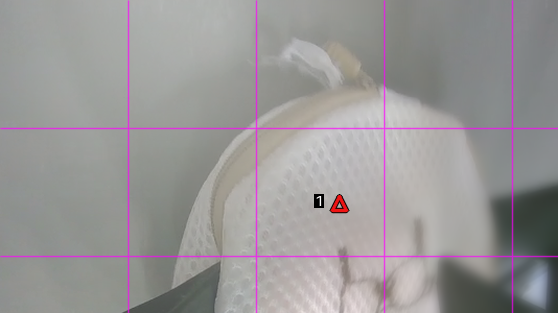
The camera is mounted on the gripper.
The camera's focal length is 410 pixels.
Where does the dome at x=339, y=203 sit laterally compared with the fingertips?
1 mm to the right.

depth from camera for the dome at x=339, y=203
Around 144 mm.

